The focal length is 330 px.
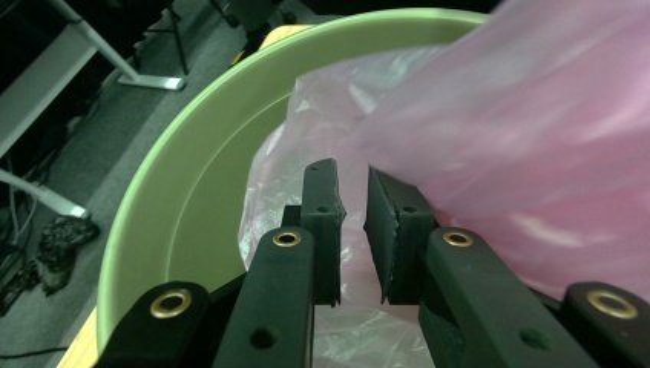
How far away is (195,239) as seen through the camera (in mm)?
188

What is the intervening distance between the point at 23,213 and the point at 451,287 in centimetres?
204.8

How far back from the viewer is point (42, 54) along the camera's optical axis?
4.987 ft

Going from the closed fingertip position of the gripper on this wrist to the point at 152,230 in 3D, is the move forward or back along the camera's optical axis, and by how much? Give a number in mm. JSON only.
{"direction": "forward", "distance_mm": 53}

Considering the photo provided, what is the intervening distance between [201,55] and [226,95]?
6.015 feet

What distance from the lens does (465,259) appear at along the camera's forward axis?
67 mm

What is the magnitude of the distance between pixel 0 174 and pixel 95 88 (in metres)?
0.68

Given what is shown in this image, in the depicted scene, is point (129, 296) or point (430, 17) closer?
point (129, 296)

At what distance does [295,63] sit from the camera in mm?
195

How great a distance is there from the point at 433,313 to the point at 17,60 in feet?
6.77

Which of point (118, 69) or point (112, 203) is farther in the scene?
point (118, 69)

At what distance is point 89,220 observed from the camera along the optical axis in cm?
140.2

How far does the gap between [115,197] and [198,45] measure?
951mm

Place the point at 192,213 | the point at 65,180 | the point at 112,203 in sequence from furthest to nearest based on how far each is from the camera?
1. the point at 65,180
2. the point at 112,203
3. the point at 192,213

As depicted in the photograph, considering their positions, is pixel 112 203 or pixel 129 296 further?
pixel 112 203

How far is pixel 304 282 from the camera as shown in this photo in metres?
0.06

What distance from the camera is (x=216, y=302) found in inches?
2.53

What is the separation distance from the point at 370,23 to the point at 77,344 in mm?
439

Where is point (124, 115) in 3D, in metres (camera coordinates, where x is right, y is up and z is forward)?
(-1.052, 0.360, 1.739)

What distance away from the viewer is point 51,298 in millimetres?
1271

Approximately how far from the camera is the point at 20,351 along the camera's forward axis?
1.19m

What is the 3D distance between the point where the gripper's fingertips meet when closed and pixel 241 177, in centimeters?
11.7

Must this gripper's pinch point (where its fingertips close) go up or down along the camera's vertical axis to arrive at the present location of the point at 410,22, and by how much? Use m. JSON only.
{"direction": "up", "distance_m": 0.092}

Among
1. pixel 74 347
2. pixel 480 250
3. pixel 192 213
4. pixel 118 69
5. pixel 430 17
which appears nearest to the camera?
pixel 480 250

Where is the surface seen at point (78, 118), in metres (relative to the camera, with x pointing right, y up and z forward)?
(-1.357, 0.361, 1.819)

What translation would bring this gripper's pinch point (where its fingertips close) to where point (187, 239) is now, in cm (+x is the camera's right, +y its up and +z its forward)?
(-8.6, -2.4, 7.1)

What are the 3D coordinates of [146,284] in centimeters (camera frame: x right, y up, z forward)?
(-8.4, -4.7, 15.5)
